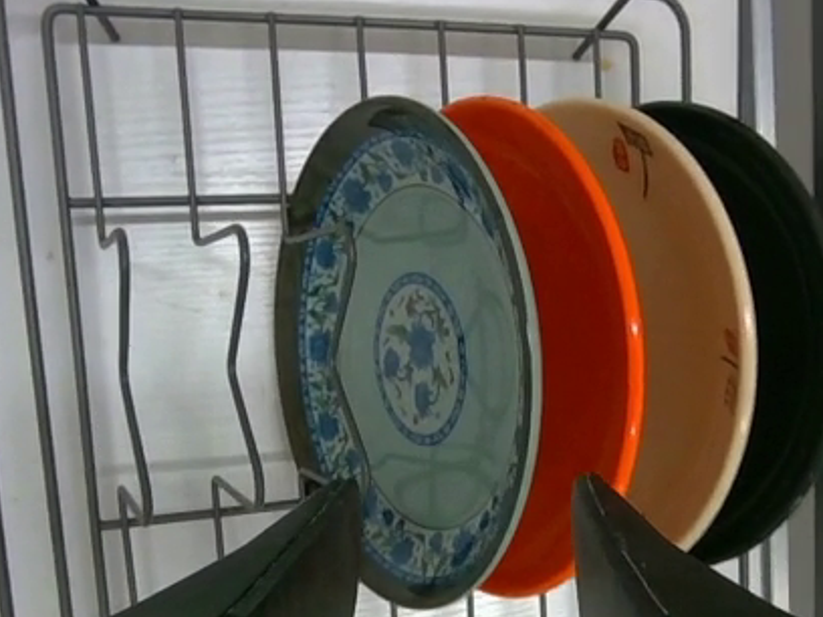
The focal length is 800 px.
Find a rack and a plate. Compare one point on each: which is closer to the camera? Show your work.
Rack: at (71, 91), depth ≈ 27.5 cm
Plate: at (406, 323), depth ≈ 24.9 cm
Depths: 24.9 < 27.5
Answer: plate
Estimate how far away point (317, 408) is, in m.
0.294
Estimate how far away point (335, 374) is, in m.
0.287
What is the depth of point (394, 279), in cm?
25.2
